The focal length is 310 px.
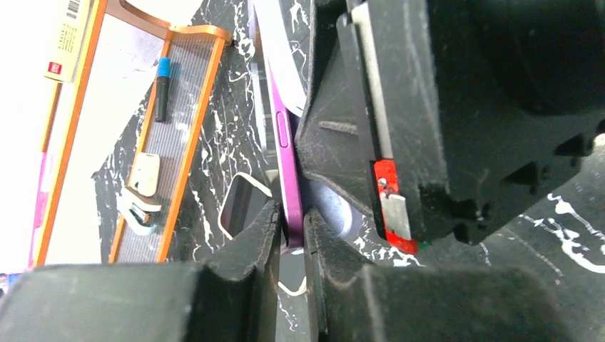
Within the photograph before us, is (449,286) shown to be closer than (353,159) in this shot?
Yes

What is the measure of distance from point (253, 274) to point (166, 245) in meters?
0.423

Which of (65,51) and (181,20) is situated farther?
(181,20)

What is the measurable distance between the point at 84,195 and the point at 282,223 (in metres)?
0.821

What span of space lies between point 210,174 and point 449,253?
31.5cm

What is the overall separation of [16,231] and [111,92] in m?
0.352

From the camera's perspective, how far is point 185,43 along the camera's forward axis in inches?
19.30

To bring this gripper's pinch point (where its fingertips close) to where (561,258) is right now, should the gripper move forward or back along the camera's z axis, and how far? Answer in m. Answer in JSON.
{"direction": "forward", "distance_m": 0.030}

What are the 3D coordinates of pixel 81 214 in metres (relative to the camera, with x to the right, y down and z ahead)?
(-0.515, 0.098, 0.729)

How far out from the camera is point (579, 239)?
0.175 metres

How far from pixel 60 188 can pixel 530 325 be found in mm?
454

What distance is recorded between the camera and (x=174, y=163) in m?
0.468

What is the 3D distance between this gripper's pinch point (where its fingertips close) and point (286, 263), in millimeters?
184

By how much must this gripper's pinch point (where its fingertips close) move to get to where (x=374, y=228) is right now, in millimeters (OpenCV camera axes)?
(67, 28, 109)

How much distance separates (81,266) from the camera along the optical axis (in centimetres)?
3.4

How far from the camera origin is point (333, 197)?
0.136 meters

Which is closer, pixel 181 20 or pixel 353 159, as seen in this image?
pixel 353 159

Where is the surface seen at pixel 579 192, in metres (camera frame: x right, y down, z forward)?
(0.165, 0.010, 0.178)

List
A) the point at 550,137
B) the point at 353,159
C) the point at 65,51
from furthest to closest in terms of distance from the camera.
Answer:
the point at 65,51, the point at 353,159, the point at 550,137

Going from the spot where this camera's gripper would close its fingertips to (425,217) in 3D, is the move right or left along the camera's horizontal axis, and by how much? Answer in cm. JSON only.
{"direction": "right", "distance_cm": 2.4}

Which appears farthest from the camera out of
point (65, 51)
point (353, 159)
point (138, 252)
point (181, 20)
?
point (181, 20)

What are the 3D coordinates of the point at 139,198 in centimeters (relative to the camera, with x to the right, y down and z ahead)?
(-24.0, 3.7, 46.7)

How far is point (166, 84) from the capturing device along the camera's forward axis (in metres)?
0.502

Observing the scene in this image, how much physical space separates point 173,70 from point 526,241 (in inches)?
20.37

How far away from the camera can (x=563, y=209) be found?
7.14 inches

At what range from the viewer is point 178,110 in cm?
47.7

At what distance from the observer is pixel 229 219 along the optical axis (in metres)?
0.374
